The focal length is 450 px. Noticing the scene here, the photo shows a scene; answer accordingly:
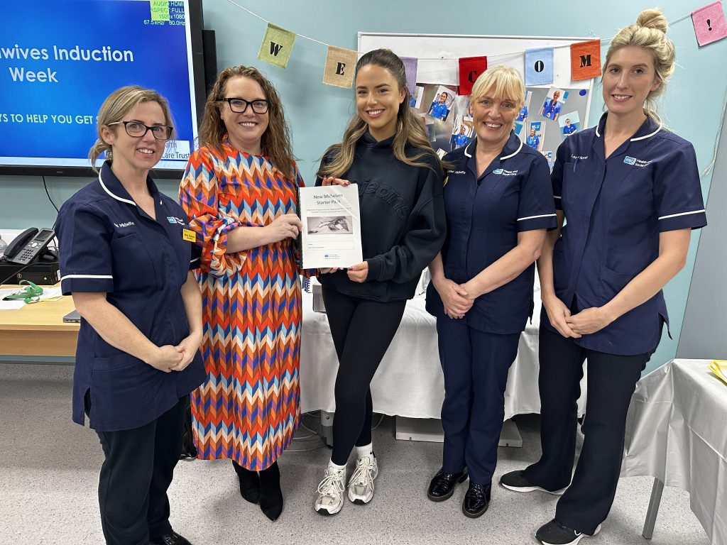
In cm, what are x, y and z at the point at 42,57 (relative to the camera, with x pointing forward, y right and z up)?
(246, -174, 117)

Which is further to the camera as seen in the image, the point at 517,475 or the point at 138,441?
the point at 517,475

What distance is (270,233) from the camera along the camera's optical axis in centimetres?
145

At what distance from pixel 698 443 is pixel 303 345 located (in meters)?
1.48

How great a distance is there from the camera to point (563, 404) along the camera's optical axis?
165cm

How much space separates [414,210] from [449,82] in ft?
4.68

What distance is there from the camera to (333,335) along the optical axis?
5.53 ft

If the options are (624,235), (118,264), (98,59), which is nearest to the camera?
(118,264)

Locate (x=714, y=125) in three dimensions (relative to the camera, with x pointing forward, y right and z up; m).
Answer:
(2.62, 2.03, 0.85)

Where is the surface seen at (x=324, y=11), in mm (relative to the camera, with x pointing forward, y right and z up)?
(2510, -214, 1445)

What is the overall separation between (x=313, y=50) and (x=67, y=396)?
2475mm

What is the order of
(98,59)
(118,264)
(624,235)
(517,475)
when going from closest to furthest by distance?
(118,264), (624,235), (517,475), (98,59)

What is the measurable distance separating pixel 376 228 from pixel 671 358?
2518 millimetres

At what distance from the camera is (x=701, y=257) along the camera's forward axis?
2.71 metres

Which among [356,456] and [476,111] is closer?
[476,111]

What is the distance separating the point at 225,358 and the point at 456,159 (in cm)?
107

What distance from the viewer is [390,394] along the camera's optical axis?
2100 millimetres

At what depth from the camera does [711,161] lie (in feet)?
8.79

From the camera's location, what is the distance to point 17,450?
2.16 meters

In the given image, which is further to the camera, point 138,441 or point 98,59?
point 98,59

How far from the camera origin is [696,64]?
8.37 feet

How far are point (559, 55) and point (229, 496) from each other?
279cm

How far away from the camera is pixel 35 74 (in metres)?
2.48
